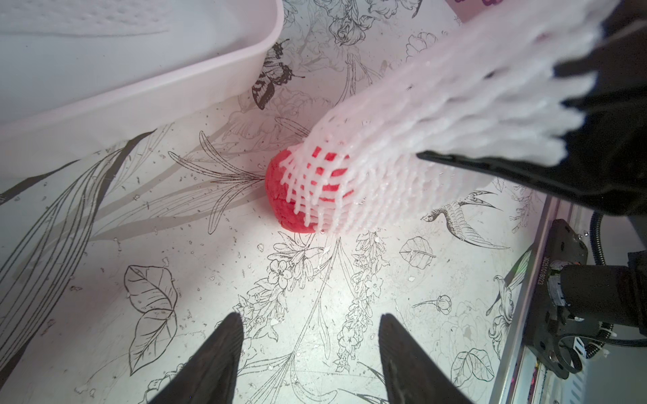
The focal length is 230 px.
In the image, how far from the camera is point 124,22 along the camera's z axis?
0.19 meters

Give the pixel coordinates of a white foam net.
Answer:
(420,115)

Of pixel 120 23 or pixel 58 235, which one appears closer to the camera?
pixel 58 235

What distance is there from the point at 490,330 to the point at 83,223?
40.5cm

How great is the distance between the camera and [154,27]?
201 millimetres

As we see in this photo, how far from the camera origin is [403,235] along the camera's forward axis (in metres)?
0.25

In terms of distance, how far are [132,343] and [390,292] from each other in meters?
0.21

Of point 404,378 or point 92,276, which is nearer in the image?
point 404,378

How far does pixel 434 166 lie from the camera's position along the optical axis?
112 mm

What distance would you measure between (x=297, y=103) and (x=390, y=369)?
0.22 meters

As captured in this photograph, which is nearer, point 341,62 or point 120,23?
point 120,23

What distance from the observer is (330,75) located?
0.27 metres

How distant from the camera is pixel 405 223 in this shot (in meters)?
0.25

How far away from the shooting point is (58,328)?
143mm

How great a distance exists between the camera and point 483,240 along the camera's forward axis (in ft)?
0.96

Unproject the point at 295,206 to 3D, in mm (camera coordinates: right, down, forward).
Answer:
(-11, 5, 149)

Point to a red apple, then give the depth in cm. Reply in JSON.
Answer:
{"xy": [280, 189], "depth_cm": 15.5}

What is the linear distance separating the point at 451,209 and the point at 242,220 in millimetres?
251

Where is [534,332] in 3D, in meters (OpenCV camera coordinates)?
(0.271, 0.153, 0.276)
